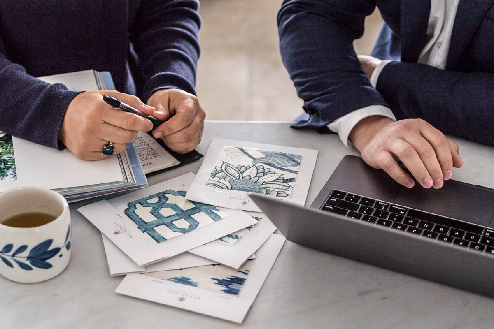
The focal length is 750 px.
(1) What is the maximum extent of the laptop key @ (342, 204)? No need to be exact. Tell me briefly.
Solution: Approximately 39 mm.
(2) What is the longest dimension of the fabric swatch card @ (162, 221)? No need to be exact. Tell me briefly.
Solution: Maybe 201 mm.
